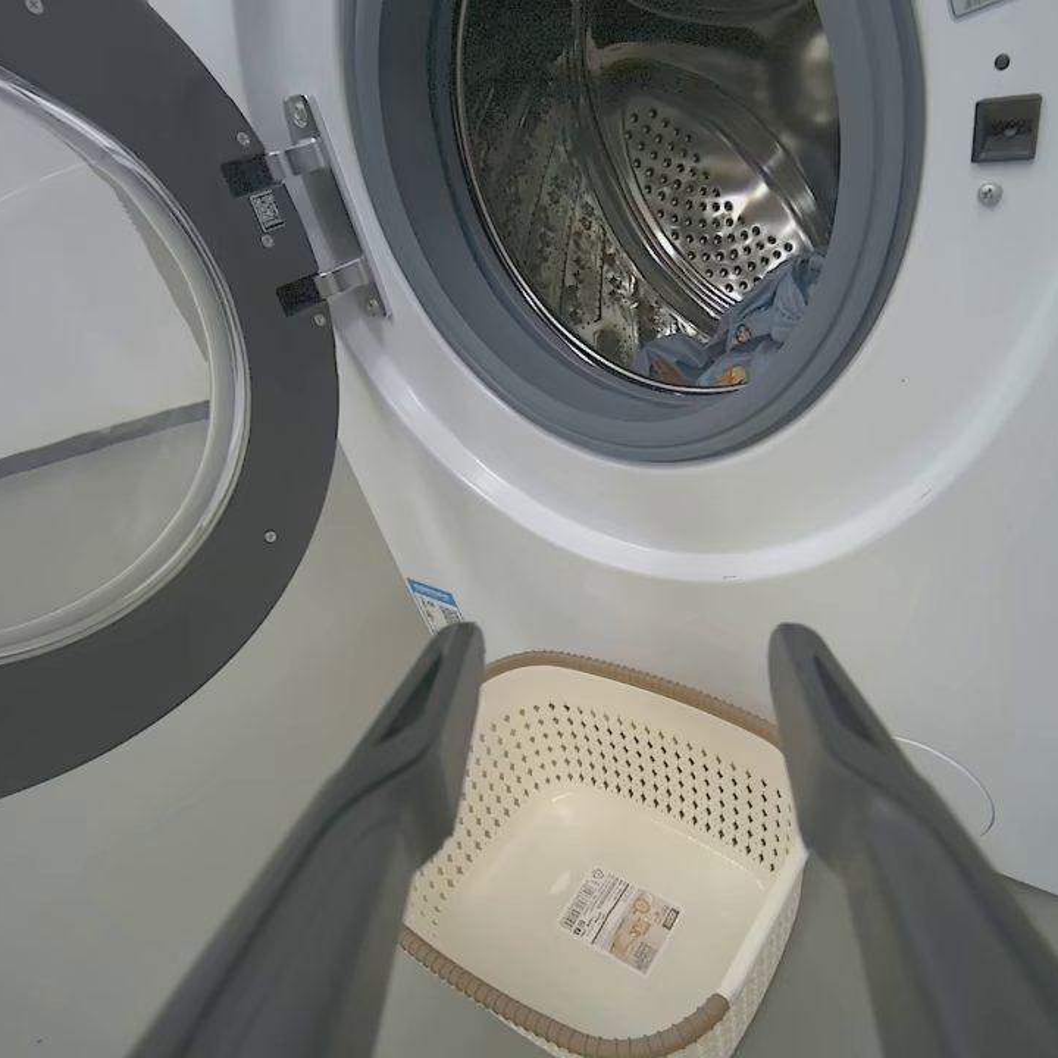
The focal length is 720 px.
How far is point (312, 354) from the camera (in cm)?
47.7
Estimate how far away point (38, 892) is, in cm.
60.2
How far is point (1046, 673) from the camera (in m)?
0.349
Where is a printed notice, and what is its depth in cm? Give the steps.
Pixel: (620, 916)
Edges: (575, 895), (666, 943)
Apparent size = sqrt((666 - 575)**2 + (943 - 895)**2) = 103 px
True size ~ 7.3 cm
Depth = focal length * true size / apparent size = 720 * 7.3 / 103 = 51.0 cm
